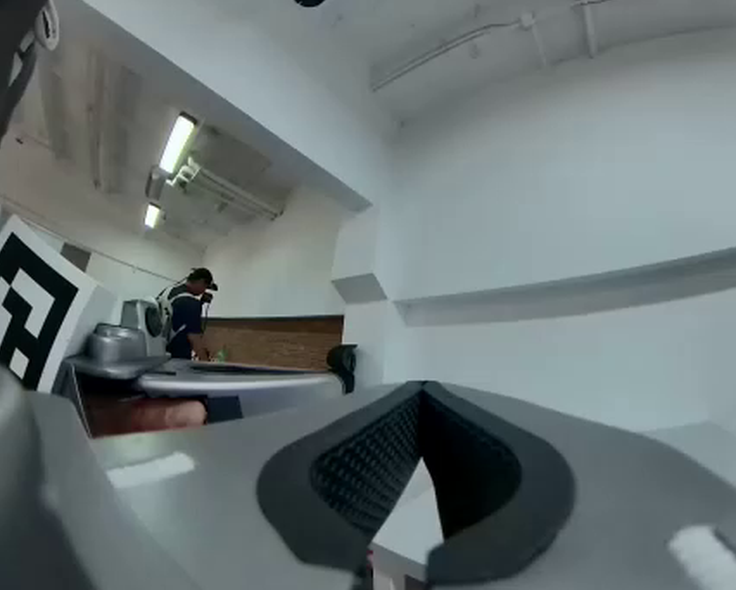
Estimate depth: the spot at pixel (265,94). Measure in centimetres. 127.2
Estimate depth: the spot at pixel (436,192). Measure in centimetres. 173.9
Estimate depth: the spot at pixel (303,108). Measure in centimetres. 146.6
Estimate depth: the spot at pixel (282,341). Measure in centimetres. 312.6
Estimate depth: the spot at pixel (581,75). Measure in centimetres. 102.6
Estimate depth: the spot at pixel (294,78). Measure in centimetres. 139.7
